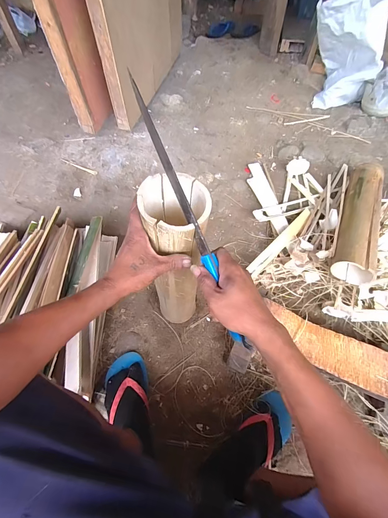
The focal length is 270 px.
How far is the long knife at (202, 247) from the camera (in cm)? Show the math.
Edge pixels: (128, 70), (238, 341)
Physical span across the view ≈ 40.0 cm
Span in pixels = √((238 − 128)² + (341 − 70)²) = 292 px
Distance = focal length × physical span ÷ span in pixels = 270 × 40.0 ÷ 292 = 37.0 cm
